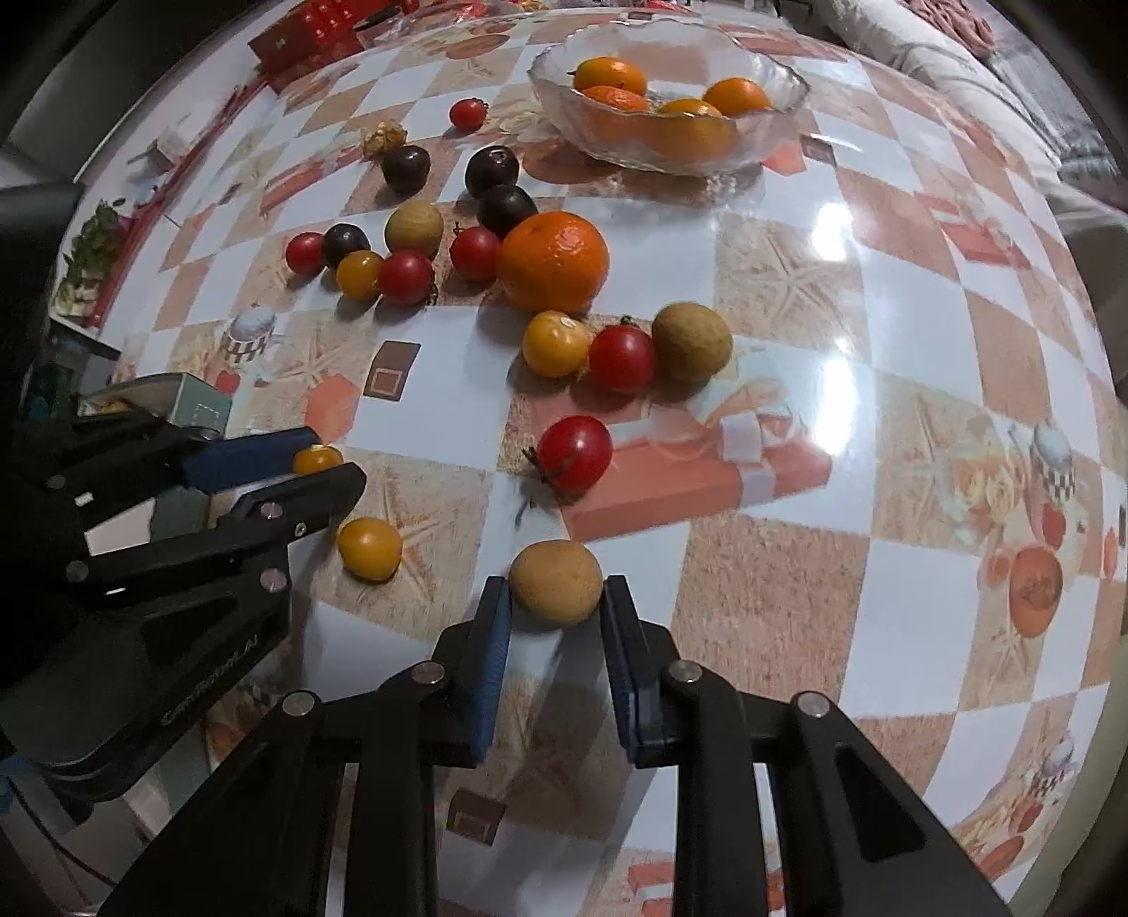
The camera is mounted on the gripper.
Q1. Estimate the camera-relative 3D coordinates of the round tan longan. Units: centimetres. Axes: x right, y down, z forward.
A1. 0.1, 2.7, 11.2

